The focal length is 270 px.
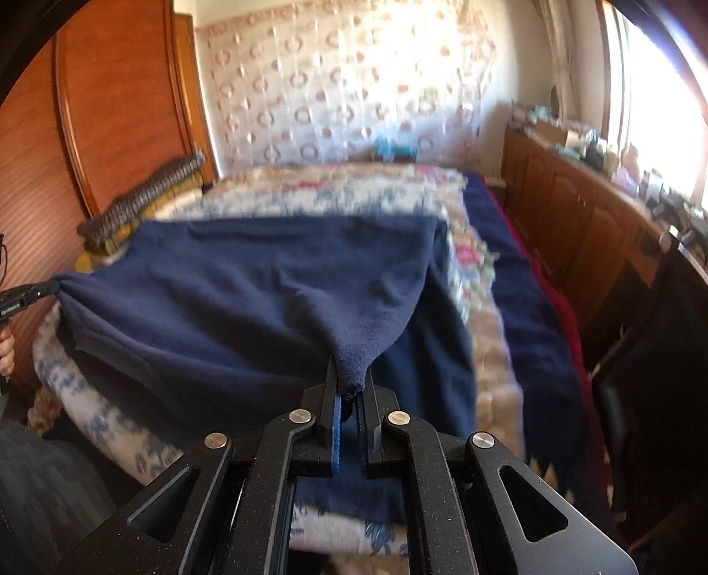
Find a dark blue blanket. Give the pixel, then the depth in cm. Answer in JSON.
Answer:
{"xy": [522, 309], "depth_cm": 55.4}

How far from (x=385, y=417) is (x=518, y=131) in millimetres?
2129

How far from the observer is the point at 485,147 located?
5.518 feet

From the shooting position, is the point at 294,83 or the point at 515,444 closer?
the point at 515,444

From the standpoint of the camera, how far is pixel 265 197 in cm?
47.1

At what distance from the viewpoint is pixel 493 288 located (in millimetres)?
623

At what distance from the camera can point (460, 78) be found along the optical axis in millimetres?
1352

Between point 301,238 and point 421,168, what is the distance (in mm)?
1258

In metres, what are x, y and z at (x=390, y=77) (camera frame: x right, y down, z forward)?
(0.307, -1.527, 1.471)

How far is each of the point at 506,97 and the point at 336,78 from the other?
1269mm

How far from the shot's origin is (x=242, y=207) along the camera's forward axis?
0.442 meters

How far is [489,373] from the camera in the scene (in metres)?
0.448

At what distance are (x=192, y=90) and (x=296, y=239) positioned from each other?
7.603ft

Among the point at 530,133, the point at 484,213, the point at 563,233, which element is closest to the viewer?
the point at 484,213

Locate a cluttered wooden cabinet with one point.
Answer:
(575,212)

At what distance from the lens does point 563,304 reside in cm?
51.8

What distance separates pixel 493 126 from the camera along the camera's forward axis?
61.21 inches

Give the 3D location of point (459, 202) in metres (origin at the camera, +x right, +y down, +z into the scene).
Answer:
(0.457, -0.366, 0.997)

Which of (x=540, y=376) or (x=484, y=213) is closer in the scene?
(x=540, y=376)
